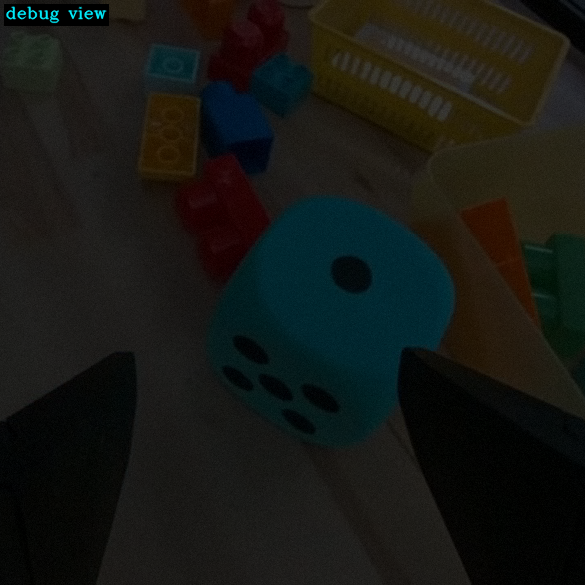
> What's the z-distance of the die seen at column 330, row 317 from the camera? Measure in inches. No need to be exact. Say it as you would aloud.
Eight inches.
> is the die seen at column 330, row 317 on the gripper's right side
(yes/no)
Yes.
